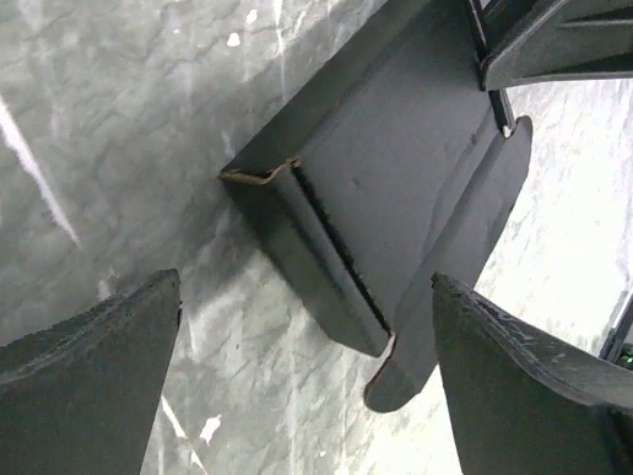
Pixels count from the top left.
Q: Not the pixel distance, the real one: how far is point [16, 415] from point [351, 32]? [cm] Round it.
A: 17 cm.
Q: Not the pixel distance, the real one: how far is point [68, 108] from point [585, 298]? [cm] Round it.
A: 42 cm.
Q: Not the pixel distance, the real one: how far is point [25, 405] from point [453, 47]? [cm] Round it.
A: 18 cm.
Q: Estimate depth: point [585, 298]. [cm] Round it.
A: 43 cm.
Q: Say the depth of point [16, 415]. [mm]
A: 74 mm.
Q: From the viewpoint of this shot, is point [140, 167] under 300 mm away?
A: Yes.
